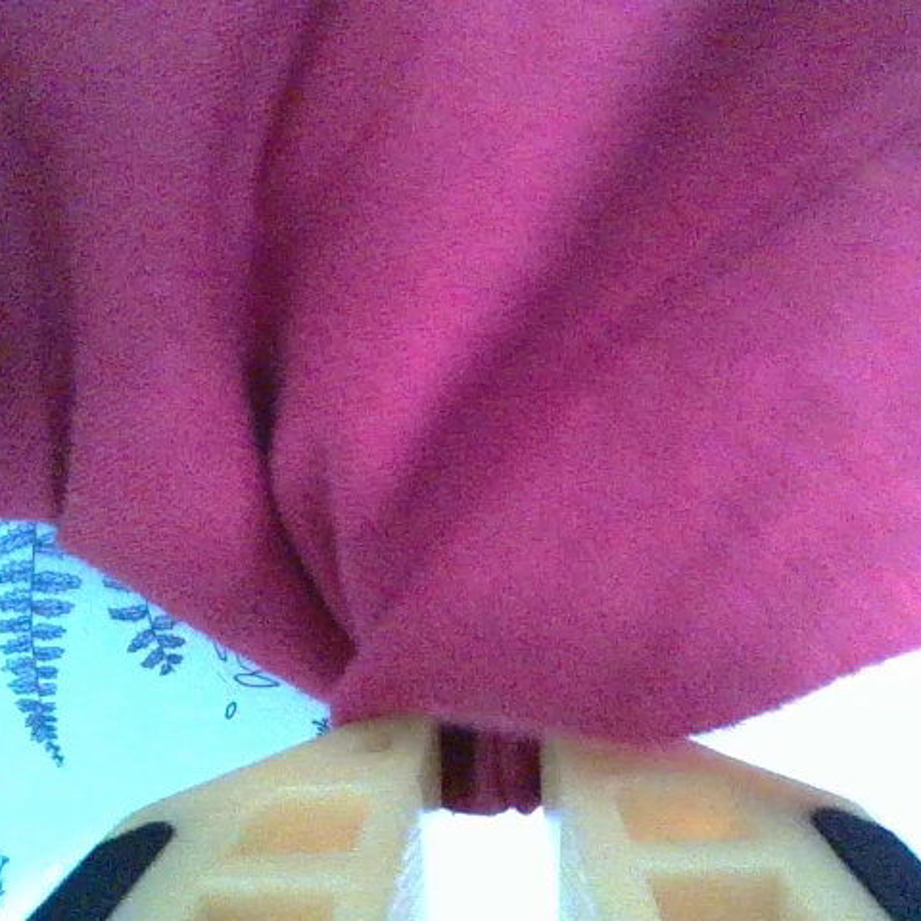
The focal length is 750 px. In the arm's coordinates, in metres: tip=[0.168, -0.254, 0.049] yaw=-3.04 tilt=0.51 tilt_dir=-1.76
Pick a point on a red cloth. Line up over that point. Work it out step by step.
Red cloth: at (588, 369)
Going straight down, the gripper lands at: (491, 735)
Offset right in the image ≈ 0.015 m
Offset up in the image ≈ 0.047 m
Image right, in the arm's axes = (cos(yaw), sin(yaw)) = (cos(-3.04), sin(-3.04)) = (-0.995, -0.101)
Image up, in the arm's axes = (-sin(yaw), cos(yaw)) = (0.101, -0.995)
Move = offset right × image right + offset up × image up = 0.015 × (-0.995, -0.101) + 0.047 × (0.101, -0.995) = (-0.010, -0.048) m
Goal = tip + move = (0.168, -0.254) + (-0.010, -0.048) = (0.158, -0.302) m
Distance to move = √((-0.010)² + (-0.048)²) = 0.049 m
Lined up before the move (within 0.02 m)? 0.049 ≥ 0.02, so no
